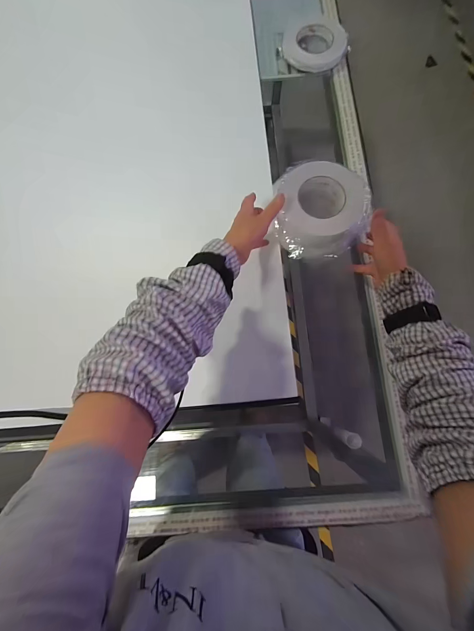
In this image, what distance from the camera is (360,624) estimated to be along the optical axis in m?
0.204

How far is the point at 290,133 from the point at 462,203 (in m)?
1.067

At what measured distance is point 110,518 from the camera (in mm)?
174

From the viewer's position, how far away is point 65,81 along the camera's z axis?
1.073m

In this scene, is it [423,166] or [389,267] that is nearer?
[389,267]

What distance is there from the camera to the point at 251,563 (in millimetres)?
248

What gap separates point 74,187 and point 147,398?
53.73 inches

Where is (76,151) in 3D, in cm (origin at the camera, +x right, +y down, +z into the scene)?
(-71.2, -72.6, 119.6)

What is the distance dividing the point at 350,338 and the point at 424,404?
0.955 m

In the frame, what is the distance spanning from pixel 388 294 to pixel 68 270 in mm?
1360

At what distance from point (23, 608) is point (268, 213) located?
42.7 cm

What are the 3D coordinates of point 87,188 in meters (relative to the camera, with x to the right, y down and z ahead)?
(-0.705, -0.600, 1.276)

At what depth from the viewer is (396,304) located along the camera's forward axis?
37.8cm

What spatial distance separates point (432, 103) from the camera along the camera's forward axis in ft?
5.072

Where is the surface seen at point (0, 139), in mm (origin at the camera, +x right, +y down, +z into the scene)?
(-881, -654, 1005)

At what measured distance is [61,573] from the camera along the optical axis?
0.142 m

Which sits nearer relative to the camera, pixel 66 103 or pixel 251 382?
pixel 251 382

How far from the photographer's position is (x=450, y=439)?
0.889 ft

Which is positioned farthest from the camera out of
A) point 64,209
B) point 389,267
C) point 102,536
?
point 64,209

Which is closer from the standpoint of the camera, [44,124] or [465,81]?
[44,124]

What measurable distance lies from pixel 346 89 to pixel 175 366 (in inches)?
27.47

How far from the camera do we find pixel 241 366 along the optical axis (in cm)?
49.7

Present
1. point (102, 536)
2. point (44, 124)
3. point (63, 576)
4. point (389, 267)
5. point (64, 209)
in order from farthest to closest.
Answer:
1. point (64, 209)
2. point (44, 124)
3. point (389, 267)
4. point (102, 536)
5. point (63, 576)
